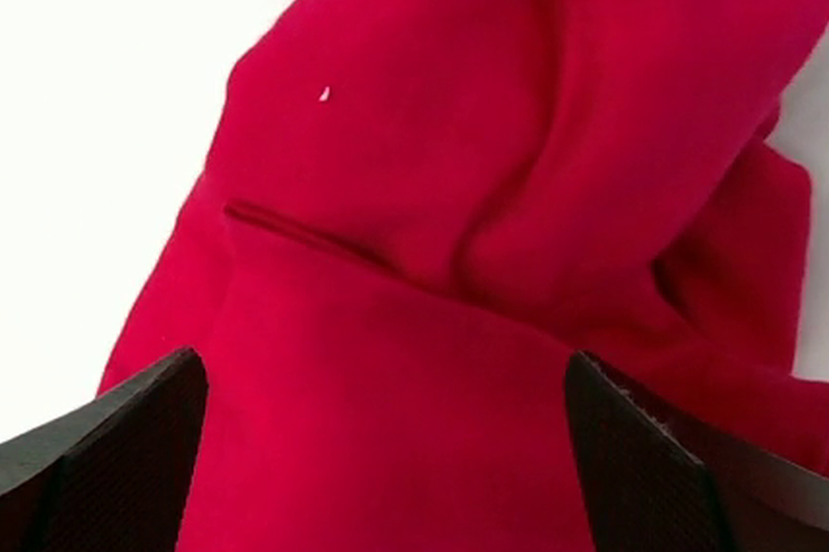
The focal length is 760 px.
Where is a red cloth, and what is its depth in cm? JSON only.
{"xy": [492, 161], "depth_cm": 15.3}
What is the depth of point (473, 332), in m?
0.16
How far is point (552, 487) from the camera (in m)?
0.16
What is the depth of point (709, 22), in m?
0.15
